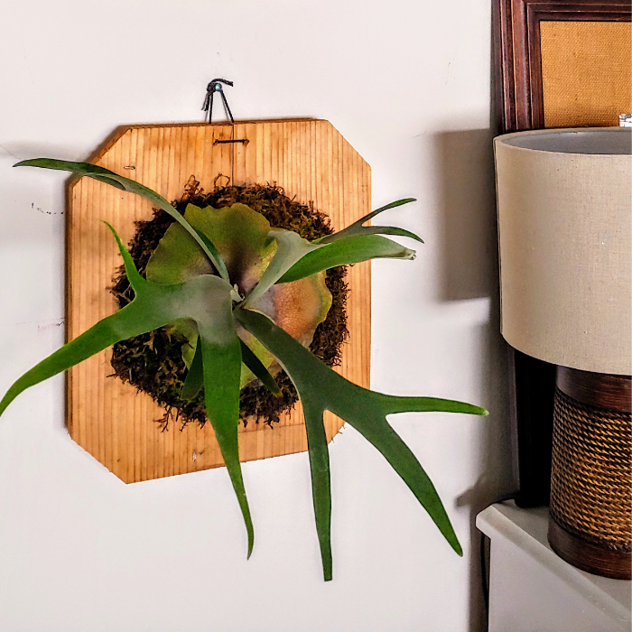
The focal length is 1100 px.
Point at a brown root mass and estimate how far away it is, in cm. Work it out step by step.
Location: (165, 348)
Endpoints: (160, 422), (297, 201)
Size in the image = √((297 - 160)² + (422 - 201)²) = 260 px
Physical size ≈ 27.4 cm
Depth = focal length × physical size / size in the image = 1100 × 27.4 / 260 = 115.9 cm
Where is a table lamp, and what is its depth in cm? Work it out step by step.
Location: (577, 322)
Endpoints: (555, 131), (599, 571)
Size in the image = √((599 - 555)² + (571 - 131)²) = 442 px
Physical size ≈ 46.1 cm
Depth = focal length × physical size / size in the image = 1100 × 46.1 / 442 = 114.7 cm
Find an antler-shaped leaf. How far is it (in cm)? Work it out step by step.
Location: (357, 416)
Endpoints: (237, 308), (460, 554)
Size in the image = √((460 - 237)² + (554 - 308)²) = 332 px
Physical size ≈ 30.3 cm
Depth = focal length × physical size / size in the image = 1100 × 30.3 / 332 = 100.4 cm
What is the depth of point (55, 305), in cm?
113.7
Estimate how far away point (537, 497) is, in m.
1.354
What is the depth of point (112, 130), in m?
1.130
